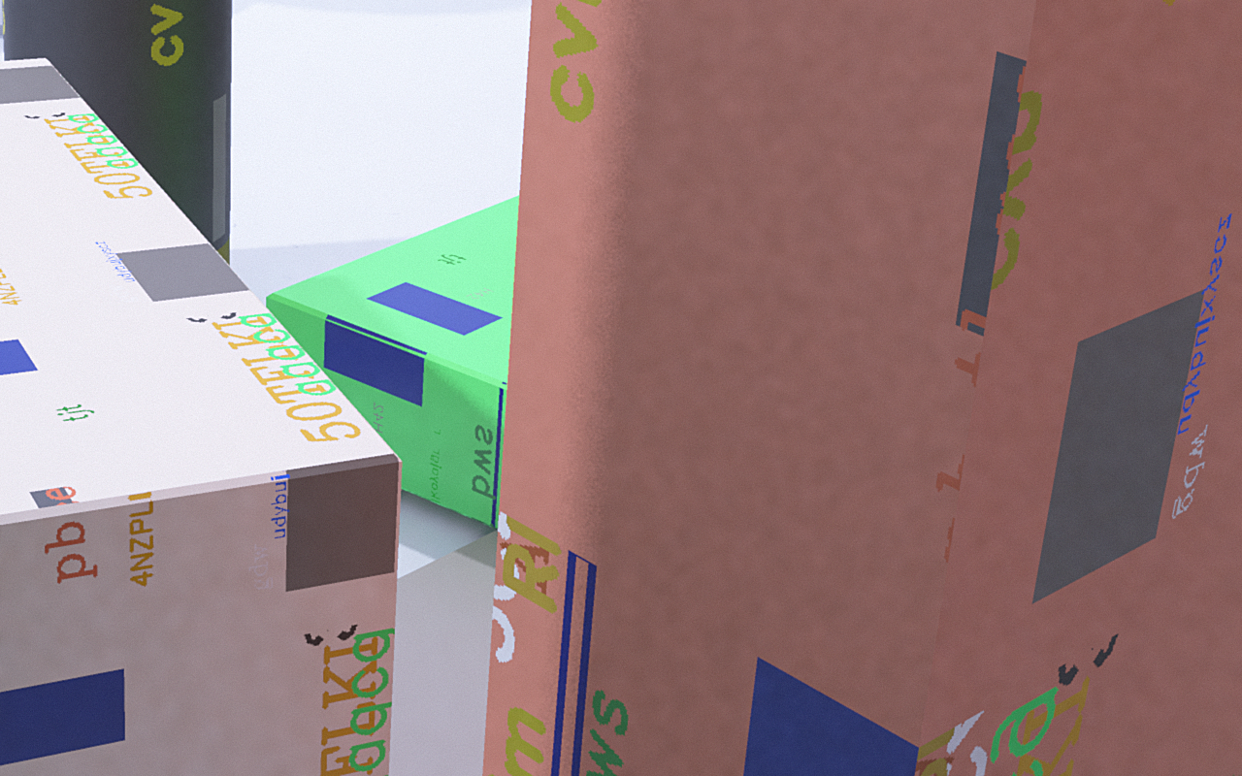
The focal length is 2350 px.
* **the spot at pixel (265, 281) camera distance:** 49 centimetres
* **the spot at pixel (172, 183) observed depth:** 45 centimetres
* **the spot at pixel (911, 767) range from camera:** 21 centimetres
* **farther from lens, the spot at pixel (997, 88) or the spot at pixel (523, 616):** the spot at pixel (523, 616)
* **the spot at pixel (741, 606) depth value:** 22 centimetres
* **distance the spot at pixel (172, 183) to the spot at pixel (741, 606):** 26 centimetres
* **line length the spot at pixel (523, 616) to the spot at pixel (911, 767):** 5 centimetres
